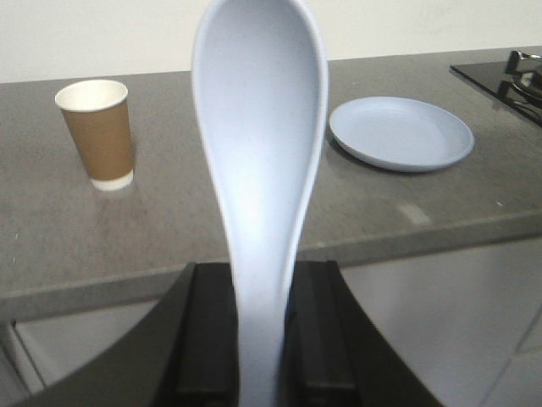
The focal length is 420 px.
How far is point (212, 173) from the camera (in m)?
0.12
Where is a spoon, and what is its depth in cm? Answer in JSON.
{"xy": [260, 65], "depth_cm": 12.0}
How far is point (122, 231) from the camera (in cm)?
52.1
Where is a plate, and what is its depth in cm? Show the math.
Location: (394, 133)
Opposite edges: (331, 124), (473, 144)
Size in pixels = sqrt((473 - 331)^2 + (144 - 124)^2) = 143 px
Actual size ≈ 22.0 cm
Distance = focal length * actual size / size in pixels = 420 * 22.0 / 143 = 64.6 cm
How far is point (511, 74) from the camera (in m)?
0.90
